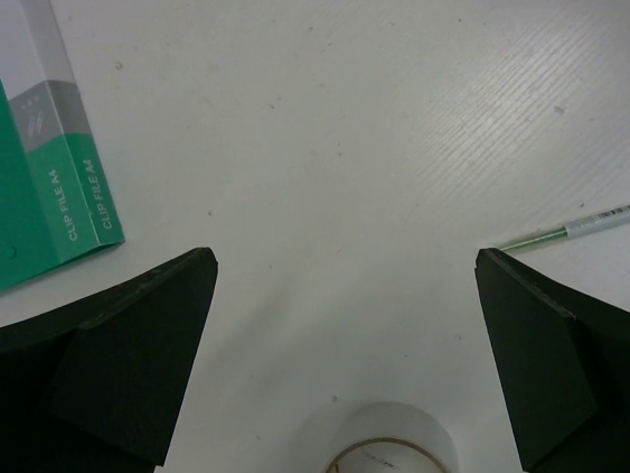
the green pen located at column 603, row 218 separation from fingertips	7.6 in.
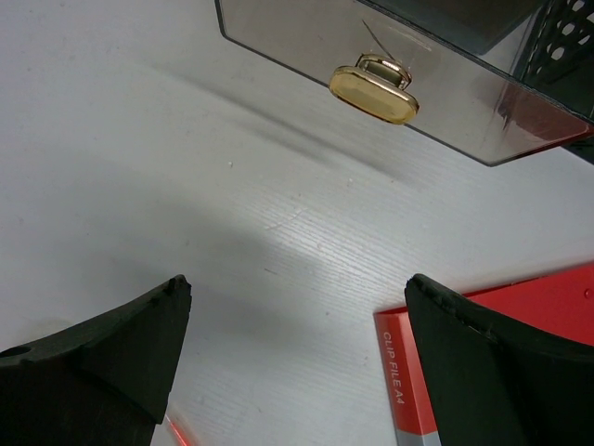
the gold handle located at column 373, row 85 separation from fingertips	3.3 in.
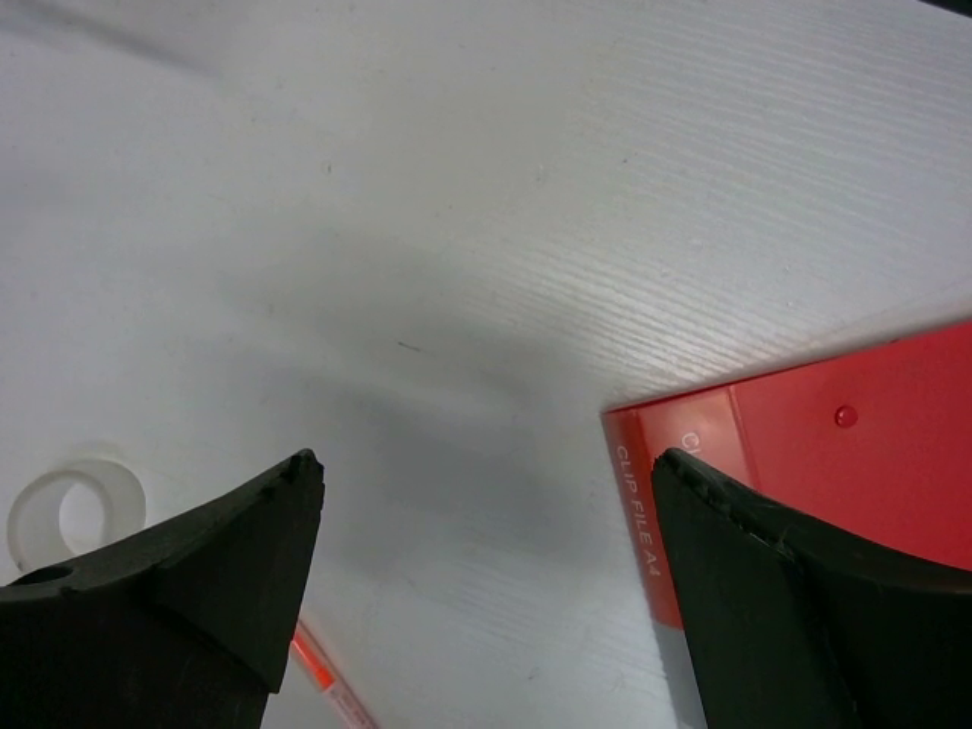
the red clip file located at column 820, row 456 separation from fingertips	5.4 in.
